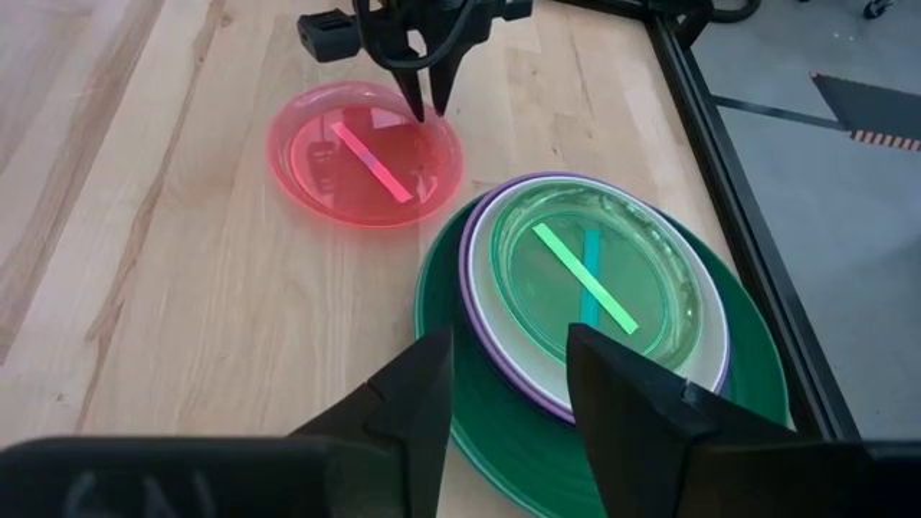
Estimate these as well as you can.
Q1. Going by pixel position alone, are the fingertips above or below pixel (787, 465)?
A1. Above

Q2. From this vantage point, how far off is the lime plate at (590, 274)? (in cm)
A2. 32.3 centimeters

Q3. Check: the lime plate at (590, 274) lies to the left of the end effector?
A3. No

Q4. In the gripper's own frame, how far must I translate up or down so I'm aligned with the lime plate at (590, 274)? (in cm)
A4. Down by 6.6 centimeters

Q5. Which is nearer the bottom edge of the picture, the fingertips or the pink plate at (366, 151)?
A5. The fingertips

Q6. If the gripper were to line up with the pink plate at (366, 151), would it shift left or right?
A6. Left

